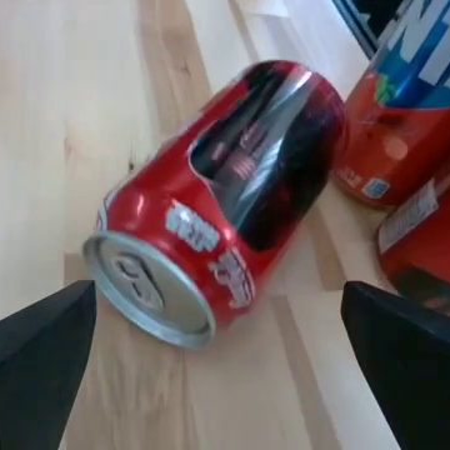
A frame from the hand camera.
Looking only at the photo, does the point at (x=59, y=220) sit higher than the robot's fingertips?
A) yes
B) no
A

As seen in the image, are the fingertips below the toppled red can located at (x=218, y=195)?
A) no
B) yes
B

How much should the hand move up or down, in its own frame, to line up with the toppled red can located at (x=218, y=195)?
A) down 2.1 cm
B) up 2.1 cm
B

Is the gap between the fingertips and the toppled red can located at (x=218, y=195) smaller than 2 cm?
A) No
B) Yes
A

